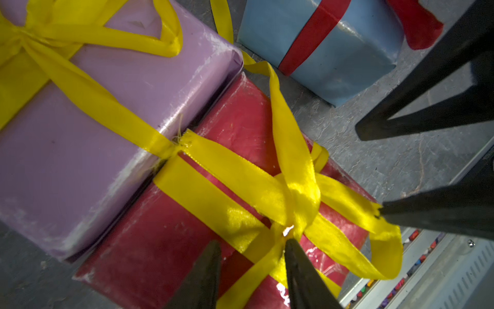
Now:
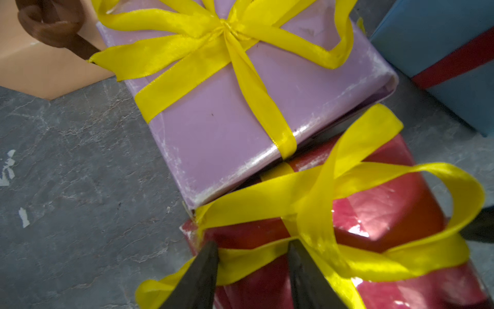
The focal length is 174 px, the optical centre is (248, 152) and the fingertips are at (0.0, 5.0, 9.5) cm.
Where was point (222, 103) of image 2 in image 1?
[58, 125]
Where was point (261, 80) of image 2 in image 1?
[103, 87]
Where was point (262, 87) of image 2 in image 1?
[106, 94]
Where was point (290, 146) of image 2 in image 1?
[162, 144]
